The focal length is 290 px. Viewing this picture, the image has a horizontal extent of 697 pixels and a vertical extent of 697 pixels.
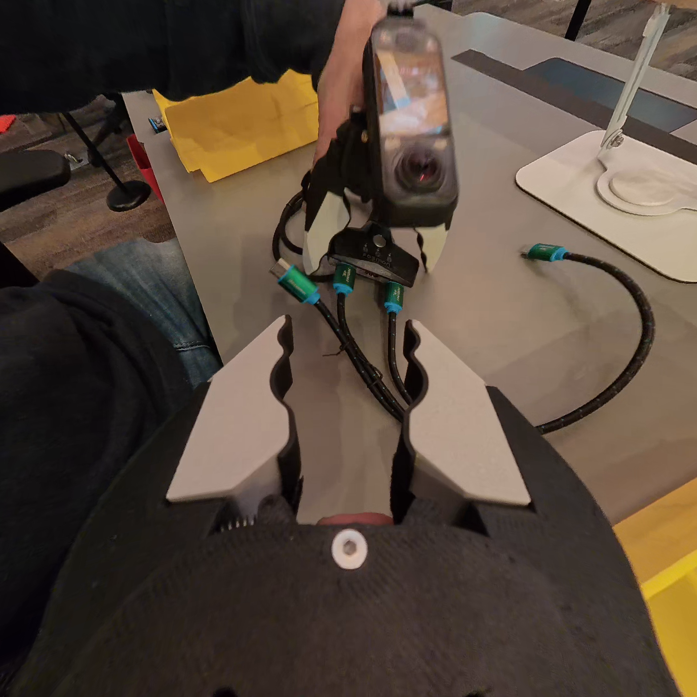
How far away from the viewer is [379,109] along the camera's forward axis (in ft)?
0.489

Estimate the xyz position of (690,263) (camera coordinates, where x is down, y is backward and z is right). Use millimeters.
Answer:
(-82, -282, 329)

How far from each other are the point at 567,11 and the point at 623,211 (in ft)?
10.676

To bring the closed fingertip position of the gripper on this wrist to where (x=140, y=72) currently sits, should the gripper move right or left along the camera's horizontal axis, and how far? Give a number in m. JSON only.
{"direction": "left", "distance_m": 0.164}

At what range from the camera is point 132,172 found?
1832mm

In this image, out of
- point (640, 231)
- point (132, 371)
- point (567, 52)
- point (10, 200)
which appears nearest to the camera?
point (132, 371)

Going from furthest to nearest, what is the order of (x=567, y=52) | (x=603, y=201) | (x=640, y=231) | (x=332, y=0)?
(x=567, y=52) → (x=603, y=201) → (x=640, y=231) → (x=332, y=0)

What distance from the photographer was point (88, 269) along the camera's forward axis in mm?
376

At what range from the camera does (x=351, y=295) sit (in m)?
0.316

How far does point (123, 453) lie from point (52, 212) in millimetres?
2342

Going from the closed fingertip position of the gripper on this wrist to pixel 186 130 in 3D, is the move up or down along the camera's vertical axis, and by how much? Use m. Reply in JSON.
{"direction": "up", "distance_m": 0.263}

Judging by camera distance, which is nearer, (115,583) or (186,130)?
(115,583)

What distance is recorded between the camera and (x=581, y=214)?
0.327m

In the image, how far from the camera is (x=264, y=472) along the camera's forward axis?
0.219 feet

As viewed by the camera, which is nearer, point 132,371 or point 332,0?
point 332,0

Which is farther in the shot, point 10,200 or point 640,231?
point 10,200

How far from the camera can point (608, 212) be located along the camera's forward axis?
324 millimetres

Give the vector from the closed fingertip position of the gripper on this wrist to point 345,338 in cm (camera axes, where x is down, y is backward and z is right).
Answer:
(0.6, -11.9, -0.3)

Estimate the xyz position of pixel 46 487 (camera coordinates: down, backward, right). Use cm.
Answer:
(8.4, -17.7, -18.3)

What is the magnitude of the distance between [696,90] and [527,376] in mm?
543

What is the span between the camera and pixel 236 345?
30.2cm

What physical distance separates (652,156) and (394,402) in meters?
0.447

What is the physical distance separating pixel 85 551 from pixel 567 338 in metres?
0.327

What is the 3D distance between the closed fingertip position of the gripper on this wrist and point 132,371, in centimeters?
24.1

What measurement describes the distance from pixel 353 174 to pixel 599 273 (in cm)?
26.5

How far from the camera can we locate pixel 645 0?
6.794ft

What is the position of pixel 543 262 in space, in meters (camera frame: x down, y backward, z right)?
(-0.091, -0.307, 0.205)
